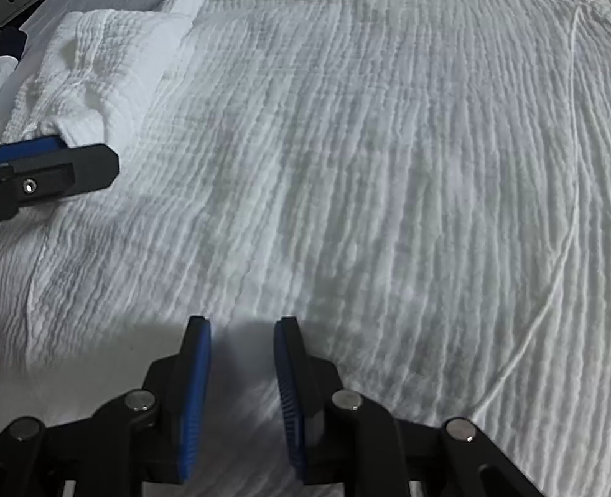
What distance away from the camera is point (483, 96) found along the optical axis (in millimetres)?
144

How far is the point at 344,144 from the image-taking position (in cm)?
15.3

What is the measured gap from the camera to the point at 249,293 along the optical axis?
135 millimetres

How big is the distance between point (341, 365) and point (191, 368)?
0.153ft

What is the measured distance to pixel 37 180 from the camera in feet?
0.364

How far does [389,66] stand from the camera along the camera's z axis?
168mm

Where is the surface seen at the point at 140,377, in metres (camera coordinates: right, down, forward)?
(-0.061, 0.050, 0.130)

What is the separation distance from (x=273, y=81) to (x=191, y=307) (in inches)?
4.88

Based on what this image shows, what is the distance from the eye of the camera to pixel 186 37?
0.770 feet

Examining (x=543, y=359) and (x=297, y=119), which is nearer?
(x=543, y=359)

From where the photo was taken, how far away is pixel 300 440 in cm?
7.5

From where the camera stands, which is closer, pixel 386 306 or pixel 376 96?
pixel 386 306

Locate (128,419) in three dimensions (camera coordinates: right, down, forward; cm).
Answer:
(-3.5, 3.7, 6.8)

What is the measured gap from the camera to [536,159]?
12.2 cm

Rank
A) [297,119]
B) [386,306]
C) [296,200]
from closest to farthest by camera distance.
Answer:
[386,306]
[296,200]
[297,119]

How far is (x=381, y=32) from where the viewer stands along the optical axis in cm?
18.3

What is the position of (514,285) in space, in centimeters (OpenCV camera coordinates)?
(6.6, 1.2, 10.7)

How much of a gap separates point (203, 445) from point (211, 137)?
14.0 cm

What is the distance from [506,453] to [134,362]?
0.133 m

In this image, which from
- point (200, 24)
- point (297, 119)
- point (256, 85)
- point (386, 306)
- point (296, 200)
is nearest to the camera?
point (386, 306)

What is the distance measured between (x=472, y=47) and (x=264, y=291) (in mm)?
154

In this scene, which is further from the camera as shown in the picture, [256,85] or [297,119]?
[256,85]

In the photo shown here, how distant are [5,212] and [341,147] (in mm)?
129
